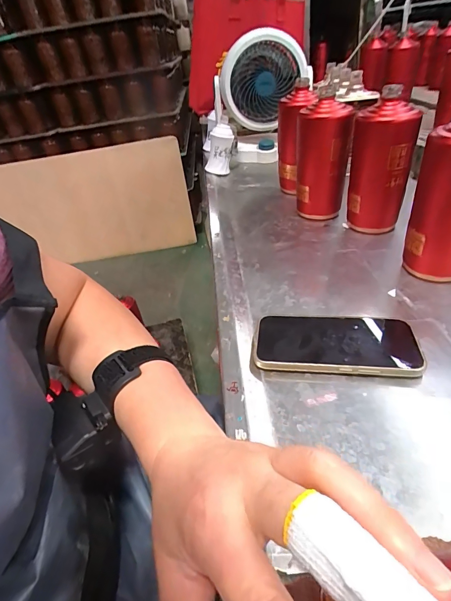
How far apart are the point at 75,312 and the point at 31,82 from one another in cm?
160.5

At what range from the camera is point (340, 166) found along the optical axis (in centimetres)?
53.9

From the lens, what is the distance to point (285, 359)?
0.336 m

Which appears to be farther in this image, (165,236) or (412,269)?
(165,236)

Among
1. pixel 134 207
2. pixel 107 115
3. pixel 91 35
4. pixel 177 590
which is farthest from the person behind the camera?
pixel 134 207

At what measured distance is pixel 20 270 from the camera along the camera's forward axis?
26.4 cm

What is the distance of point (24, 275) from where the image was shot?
0.877 ft

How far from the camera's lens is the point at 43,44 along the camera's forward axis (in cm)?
140.4

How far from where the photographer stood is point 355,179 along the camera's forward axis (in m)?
0.512

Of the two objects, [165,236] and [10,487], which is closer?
[10,487]

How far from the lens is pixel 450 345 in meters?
0.353

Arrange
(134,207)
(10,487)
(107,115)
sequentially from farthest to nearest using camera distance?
(134,207)
(107,115)
(10,487)

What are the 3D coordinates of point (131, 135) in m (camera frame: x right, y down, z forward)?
(-0.466, -0.821, 1.738)

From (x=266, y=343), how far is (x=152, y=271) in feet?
4.659

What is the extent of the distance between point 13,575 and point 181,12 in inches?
109.61

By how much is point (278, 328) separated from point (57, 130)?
1.714 m

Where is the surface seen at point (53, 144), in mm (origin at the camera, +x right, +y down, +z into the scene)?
(-819, -744, 1662)

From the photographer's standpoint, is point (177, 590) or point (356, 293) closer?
point (177, 590)

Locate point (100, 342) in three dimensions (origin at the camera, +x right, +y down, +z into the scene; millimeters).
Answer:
(-106, 35, 297)

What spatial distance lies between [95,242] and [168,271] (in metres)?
0.555

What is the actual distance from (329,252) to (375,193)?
0.359ft

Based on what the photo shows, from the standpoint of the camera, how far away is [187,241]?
1.855m

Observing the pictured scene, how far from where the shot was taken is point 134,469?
0.323m
